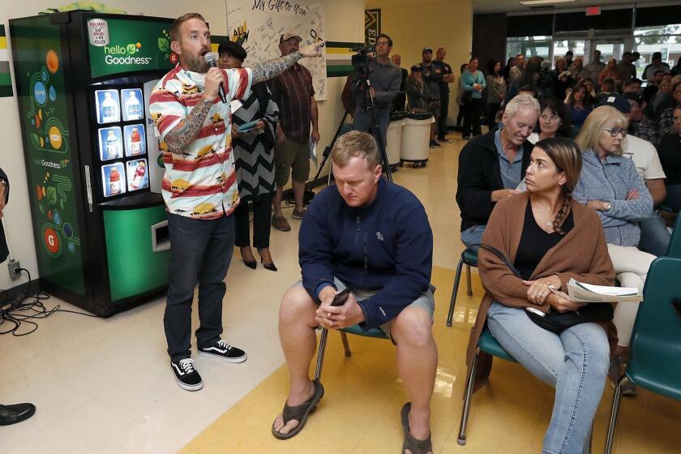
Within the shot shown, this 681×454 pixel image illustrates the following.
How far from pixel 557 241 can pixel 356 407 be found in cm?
106

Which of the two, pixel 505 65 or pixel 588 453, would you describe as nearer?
pixel 588 453

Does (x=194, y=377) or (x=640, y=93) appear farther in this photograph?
(x=640, y=93)

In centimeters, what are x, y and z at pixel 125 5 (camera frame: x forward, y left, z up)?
(345, 138, 142)

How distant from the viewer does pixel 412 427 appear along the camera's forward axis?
6.51 ft

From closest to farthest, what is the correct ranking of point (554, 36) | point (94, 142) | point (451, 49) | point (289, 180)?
point (94, 142) < point (289, 180) < point (451, 49) < point (554, 36)

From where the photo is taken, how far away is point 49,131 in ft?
9.68

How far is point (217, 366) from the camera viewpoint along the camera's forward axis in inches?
102

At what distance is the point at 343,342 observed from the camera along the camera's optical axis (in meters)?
2.62

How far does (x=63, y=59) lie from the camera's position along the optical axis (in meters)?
2.74

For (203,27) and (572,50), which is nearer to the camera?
(203,27)

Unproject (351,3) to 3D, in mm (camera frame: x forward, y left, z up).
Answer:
(6320, -128, 2620)

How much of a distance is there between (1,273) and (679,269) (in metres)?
3.34

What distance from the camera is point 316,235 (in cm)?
210

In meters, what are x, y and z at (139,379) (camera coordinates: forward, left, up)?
(2.47, 0.92, -0.70)

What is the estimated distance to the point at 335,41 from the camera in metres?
6.09

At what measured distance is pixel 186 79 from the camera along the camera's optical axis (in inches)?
86.7

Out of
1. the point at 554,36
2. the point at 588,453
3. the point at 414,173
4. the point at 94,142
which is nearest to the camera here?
the point at 588,453

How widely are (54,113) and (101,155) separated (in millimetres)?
364

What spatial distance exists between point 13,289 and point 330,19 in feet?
13.9

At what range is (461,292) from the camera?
3.37m

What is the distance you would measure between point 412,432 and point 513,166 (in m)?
1.52

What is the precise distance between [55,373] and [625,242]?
2.76 m
